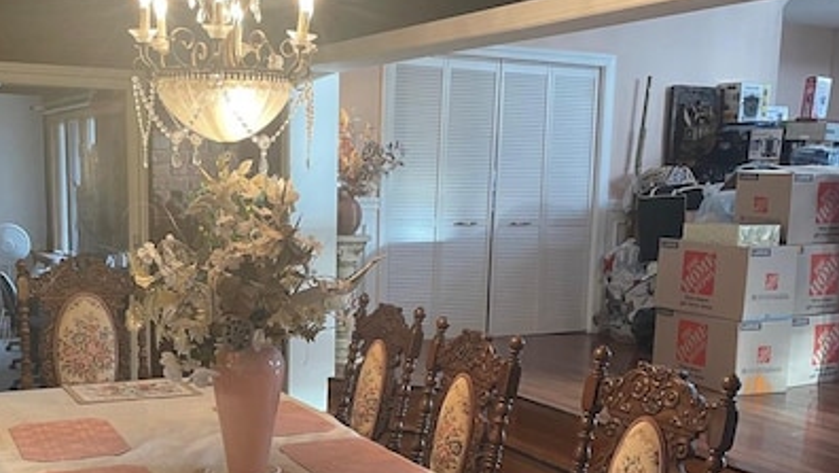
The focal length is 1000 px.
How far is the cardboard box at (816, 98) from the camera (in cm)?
810.2
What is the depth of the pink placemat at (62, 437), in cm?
282.6
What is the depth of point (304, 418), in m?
3.127
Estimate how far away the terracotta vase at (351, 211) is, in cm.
619.1
